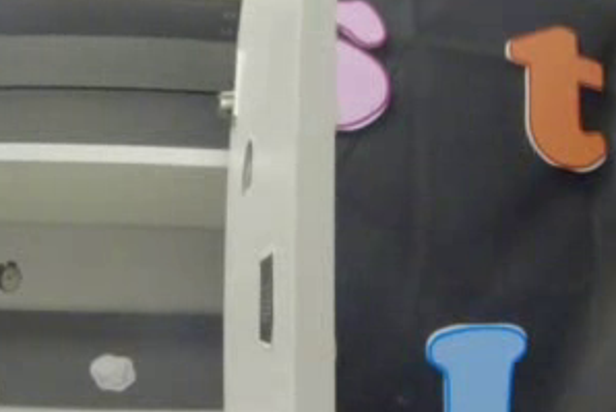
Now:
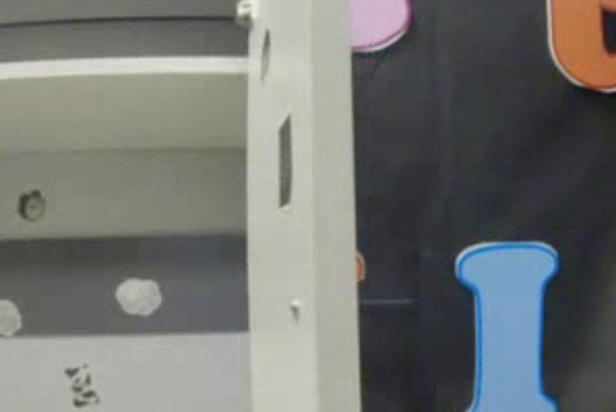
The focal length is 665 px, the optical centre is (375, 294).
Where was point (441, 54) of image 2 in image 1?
[418, 134]
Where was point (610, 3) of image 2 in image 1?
[588, 79]
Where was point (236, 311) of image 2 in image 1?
[210, 389]
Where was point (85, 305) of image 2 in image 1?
[59, 377]
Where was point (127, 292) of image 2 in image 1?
[101, 368]
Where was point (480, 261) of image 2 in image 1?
[450, 343]
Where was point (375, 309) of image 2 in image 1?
[345, 386]
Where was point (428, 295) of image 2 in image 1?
[399, 375]
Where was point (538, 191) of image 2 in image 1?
[509, 273]
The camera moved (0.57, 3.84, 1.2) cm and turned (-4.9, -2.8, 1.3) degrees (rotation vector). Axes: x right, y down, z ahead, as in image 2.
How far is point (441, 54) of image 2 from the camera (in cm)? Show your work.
Same point in image 1: (418, 134)
Lens distortion: too large to triangulate
Depth by eye ≈ 86.6 cm
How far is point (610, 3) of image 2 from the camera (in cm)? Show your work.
Same point in image 1: (588, 79)
Lens distortion: too large to triangulate
Depth by eye ≈ 90.3 cm
